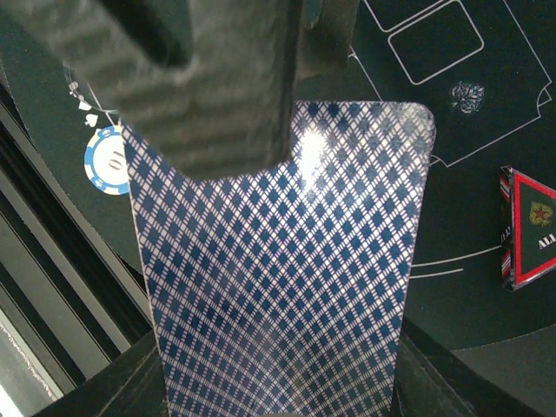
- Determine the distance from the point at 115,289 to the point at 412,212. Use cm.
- My estimate is 21.2 centimetres.
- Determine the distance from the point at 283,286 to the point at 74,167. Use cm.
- My estimate is 19.7 centimetres.
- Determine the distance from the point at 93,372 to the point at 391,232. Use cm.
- My estimate is 22.9 centimetres.
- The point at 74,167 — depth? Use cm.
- Looks like 21.5 centimetres.
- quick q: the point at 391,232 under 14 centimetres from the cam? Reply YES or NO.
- YES
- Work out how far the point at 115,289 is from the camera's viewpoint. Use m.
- Close to 0.224 metres.
